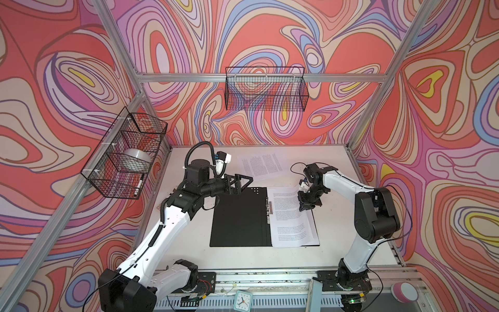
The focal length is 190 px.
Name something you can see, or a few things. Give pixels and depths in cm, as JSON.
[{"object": "red folder with black interior", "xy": [243, 219], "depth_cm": 91.9}]
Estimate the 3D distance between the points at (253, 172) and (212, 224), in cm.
36.9
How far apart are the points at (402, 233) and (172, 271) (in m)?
0.96
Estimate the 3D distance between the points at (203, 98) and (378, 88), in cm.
91.2
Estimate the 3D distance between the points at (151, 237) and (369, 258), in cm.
62.8
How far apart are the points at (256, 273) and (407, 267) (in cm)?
66.5
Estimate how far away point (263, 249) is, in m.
0.84
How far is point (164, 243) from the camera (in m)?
0.45
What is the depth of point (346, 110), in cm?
110.0
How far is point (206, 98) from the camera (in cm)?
102.3
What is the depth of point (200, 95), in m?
1.01
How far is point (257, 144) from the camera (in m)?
1.28
